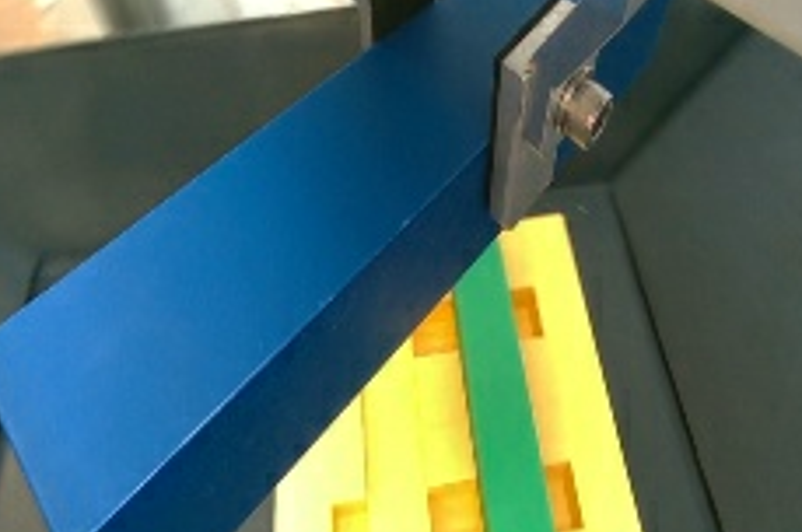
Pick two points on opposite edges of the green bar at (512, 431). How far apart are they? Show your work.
Real size ≈ 3.7 cm
Opposite edges: (476, 438), (534, 427)
Size in the image = √((534 - 476)² + (438 - 427)²) = 59 px
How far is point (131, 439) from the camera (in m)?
0.094
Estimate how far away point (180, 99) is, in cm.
41.0
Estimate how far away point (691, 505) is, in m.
0.400
